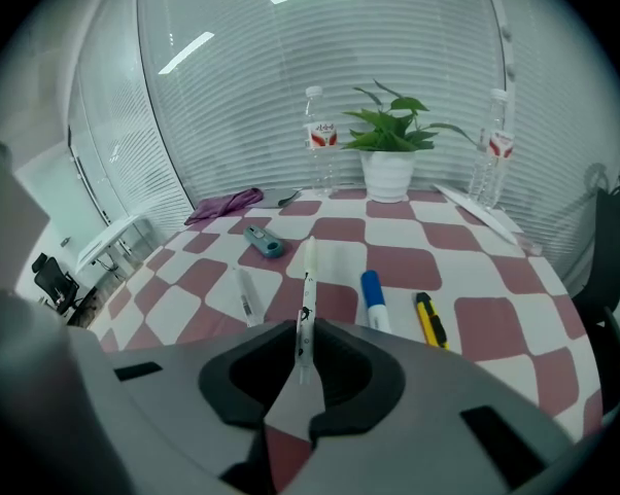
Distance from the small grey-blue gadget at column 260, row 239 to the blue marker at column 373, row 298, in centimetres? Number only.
17.4

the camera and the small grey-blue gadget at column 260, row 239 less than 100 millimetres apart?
No.

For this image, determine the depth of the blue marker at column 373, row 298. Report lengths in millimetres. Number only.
127

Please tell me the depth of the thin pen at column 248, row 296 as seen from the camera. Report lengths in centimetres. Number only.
16.5

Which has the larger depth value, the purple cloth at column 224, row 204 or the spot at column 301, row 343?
purple cloth at column 224, row 204

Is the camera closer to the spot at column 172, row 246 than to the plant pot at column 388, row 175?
No.

